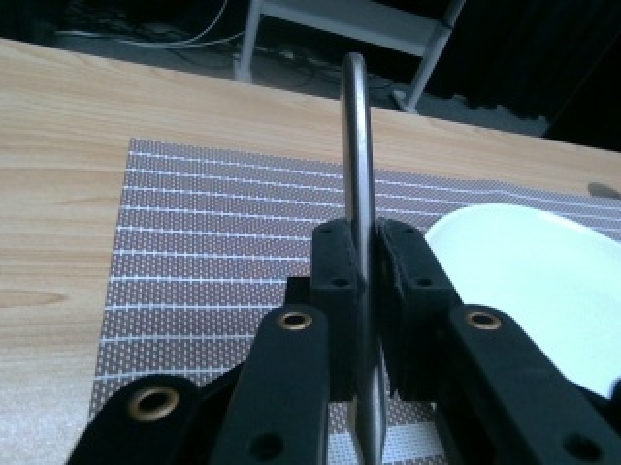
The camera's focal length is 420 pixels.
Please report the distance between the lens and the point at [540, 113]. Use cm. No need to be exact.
223 cm.
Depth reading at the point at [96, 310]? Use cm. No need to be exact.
15 cm.
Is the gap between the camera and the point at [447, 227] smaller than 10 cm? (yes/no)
No.
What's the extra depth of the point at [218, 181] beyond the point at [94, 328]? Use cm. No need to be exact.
7 cm.
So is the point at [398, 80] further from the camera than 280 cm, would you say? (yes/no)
No.
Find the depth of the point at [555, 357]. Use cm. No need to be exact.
19 cm.
